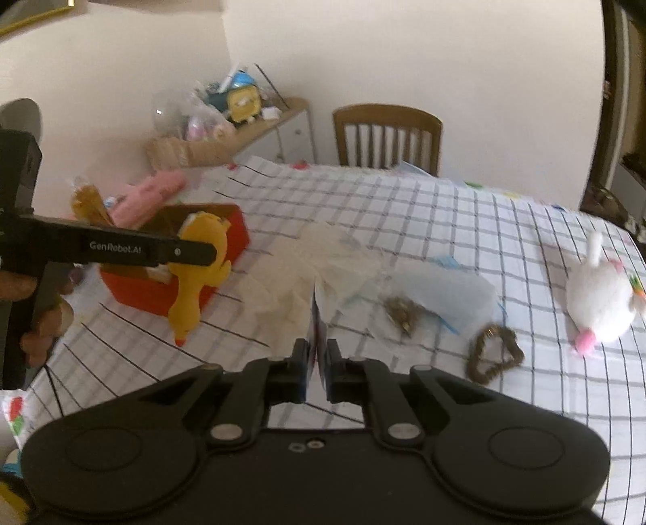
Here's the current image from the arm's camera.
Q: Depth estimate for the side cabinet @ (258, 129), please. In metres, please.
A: 0.914m or so.
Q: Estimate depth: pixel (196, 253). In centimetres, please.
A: About 20.1cm from the camera.
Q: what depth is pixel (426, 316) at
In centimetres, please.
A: Pixel (426, 316) sits about 31.6cm away.
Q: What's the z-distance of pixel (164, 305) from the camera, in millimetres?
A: 341mm.
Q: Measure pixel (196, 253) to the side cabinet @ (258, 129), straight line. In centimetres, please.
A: Somewhere around 86.5cm.
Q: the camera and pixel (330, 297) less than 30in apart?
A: Yes
